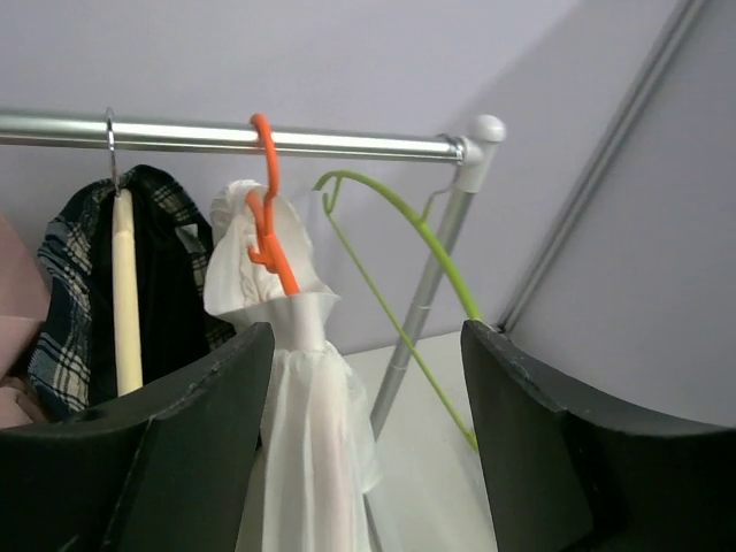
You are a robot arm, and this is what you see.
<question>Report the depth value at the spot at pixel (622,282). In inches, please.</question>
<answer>Looks like 33.6 in.</answer>
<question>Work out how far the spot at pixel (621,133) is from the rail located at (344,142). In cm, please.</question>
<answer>Best guess: 69.5 cm.</answer>
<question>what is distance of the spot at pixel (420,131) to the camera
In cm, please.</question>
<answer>The depth is 63.8 cm.</answer>
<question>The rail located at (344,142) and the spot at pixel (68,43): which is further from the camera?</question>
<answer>That would be the spot at pixel (68,43).</answer>
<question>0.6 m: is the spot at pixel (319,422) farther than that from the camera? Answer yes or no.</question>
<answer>No</answer>
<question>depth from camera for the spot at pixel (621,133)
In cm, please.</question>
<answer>Depth: 80.9 cm.</answer>
